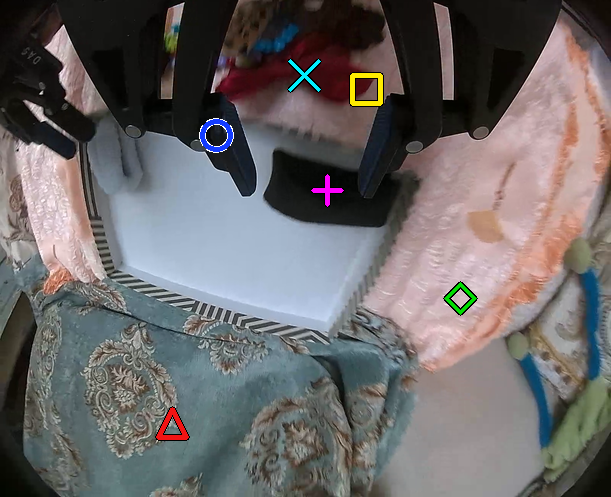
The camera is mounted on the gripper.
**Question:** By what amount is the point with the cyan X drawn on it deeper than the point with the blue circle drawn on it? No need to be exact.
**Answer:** 2 in

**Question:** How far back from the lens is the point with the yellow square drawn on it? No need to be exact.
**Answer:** 5 in

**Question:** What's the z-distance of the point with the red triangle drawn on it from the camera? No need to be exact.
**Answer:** 9 in

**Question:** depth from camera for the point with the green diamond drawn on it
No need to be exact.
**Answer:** 11 in

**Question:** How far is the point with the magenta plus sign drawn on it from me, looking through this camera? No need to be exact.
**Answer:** 7 in

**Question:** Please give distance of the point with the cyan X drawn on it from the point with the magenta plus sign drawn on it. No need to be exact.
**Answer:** 3 in

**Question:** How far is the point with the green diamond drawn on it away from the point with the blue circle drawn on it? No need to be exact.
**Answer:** 13 in

